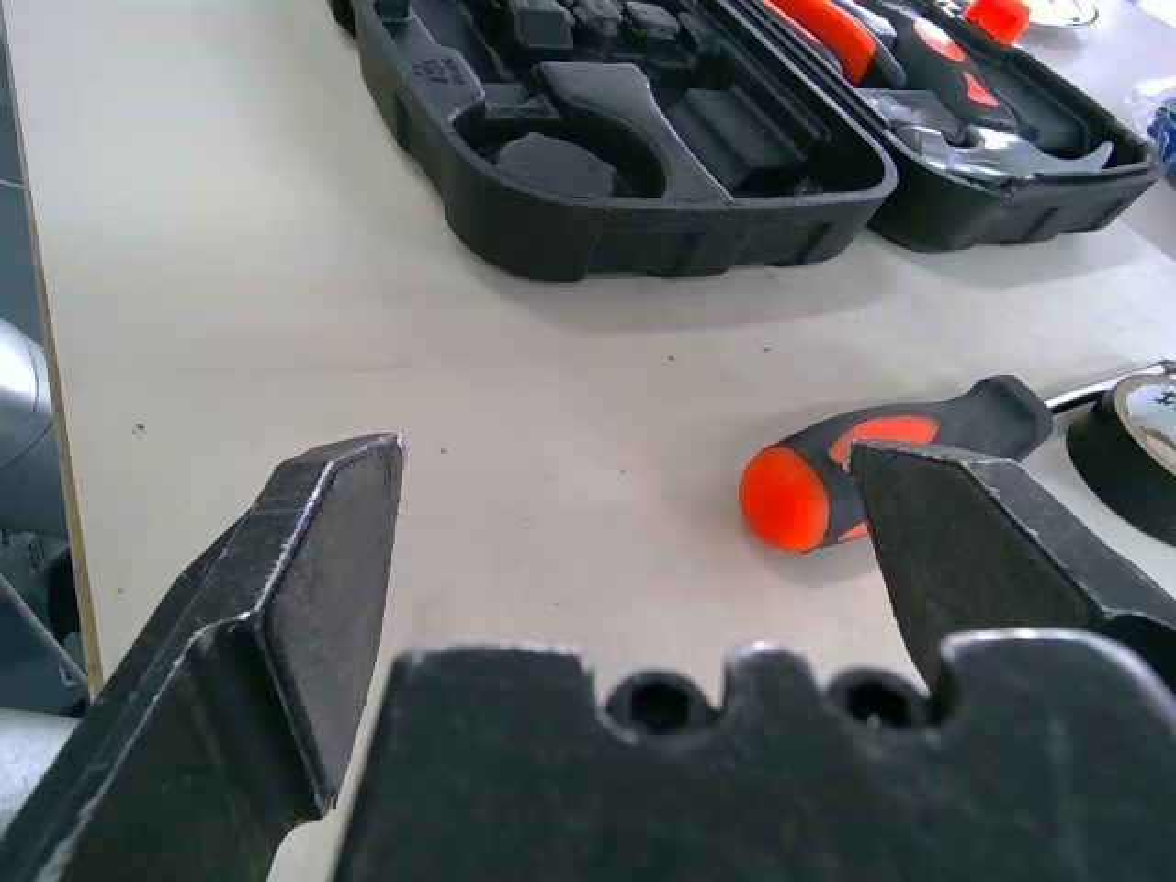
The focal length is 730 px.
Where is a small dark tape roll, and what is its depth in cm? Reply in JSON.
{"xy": [1121, 445], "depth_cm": 18.8}
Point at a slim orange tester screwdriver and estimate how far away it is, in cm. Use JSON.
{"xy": [798, 495], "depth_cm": 14.8}
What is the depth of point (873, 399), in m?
0.20
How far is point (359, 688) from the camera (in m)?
0.08
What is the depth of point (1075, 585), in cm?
6.2
